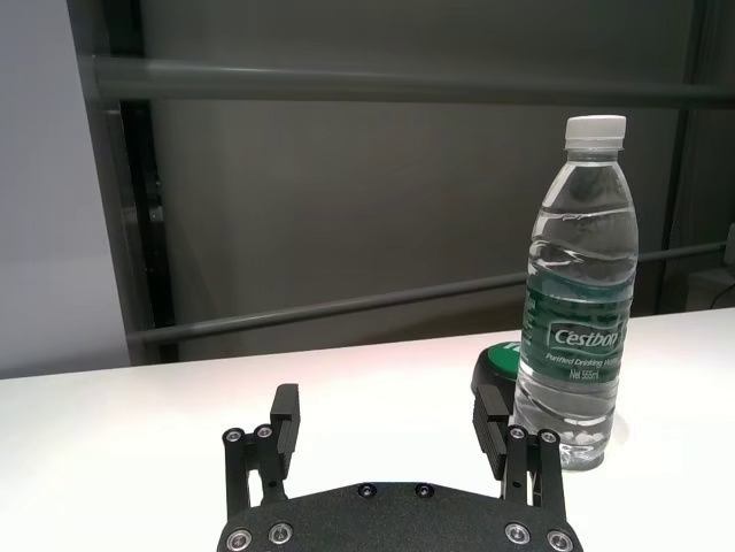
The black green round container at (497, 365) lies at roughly 37.4 cm from the camera.
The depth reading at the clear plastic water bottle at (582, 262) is 26.2 cm.
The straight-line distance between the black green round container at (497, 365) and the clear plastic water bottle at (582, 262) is 14.0 cm.
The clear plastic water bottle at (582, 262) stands 21.9 cm high.
